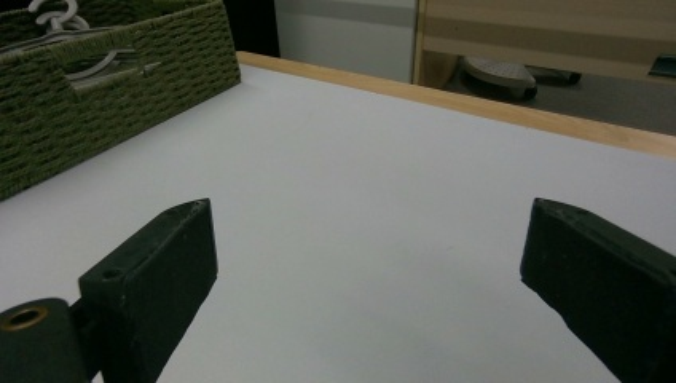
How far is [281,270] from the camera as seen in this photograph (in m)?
0.27

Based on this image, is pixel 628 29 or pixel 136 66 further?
pixel 628 29

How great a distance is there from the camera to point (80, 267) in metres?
0.28

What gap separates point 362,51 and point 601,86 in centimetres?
127.1

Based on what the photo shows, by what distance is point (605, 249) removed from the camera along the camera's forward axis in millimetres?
70

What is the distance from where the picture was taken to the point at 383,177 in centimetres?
34.6

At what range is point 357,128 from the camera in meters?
0.42

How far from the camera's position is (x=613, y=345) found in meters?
0.07

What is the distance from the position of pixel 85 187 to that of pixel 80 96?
4.05 inches

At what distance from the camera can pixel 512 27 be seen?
1249 mm

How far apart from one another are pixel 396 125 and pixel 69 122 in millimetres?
369

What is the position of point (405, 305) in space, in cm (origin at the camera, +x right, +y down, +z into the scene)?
(4.7, 7.8, 23.6)

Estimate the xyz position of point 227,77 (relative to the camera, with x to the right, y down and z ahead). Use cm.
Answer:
(-16.8, -17.4, 52.8)

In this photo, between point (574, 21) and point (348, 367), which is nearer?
point (348, 367)

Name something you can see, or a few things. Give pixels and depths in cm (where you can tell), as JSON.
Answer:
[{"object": "basket", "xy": [96, 88], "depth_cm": 38.8}, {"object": "hangers", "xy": [55, 15]}]

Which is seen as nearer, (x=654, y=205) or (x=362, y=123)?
(x=654, y=205)

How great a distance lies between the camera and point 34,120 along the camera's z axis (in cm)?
35.2

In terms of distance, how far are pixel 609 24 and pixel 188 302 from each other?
4.827 feet
